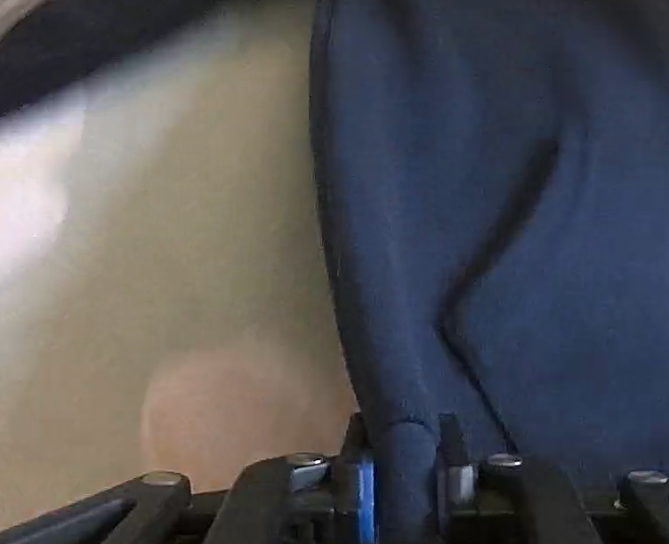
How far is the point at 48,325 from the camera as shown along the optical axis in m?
0.331

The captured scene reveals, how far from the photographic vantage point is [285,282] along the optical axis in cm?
34.3

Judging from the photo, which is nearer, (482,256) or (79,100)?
(482,256)

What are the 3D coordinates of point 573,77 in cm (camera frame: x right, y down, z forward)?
(14.4, -12.0, 38.5)

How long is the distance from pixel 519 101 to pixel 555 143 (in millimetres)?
40

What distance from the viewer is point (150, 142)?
1.347ft

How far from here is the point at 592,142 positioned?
0.347 m

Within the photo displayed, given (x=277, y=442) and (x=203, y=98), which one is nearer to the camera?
(x=277, y=442)

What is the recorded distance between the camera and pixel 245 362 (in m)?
0.318

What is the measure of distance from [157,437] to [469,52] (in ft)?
0.938

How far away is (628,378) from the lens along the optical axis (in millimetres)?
264

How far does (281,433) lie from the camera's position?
0.295 metres

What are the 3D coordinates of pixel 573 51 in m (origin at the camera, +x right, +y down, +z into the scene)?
(0.151, -0.144, 0.402)

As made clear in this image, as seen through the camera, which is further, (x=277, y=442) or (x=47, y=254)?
(x=47, y=254)

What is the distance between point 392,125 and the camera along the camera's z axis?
1.168ft

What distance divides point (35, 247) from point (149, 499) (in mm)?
306

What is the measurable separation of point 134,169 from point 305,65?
13.8 centimetres

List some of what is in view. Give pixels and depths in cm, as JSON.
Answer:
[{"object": "navy jacket", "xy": [632, 192], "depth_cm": 32.3}]
